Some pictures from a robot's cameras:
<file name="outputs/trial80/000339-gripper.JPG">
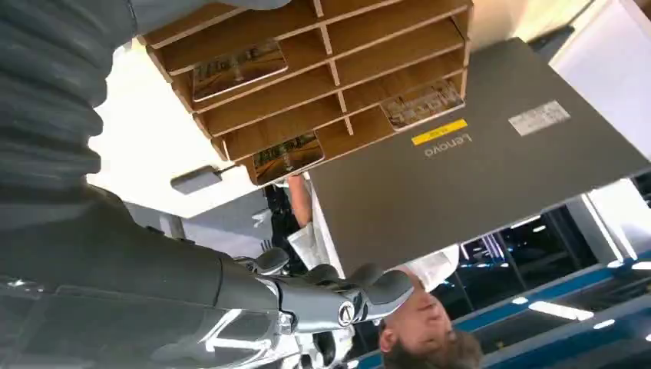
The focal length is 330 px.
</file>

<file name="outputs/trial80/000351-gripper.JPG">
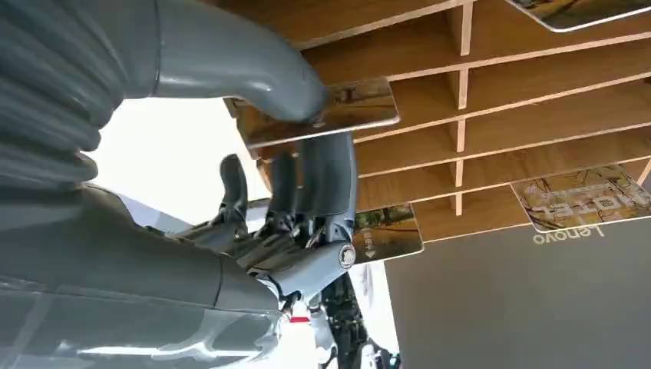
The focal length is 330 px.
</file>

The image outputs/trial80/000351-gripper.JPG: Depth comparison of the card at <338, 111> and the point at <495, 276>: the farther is the point at <495, 276>.
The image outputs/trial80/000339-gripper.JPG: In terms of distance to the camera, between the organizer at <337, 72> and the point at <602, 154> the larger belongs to the point at <602, 154>.
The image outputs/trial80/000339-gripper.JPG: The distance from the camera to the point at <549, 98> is 16 in.
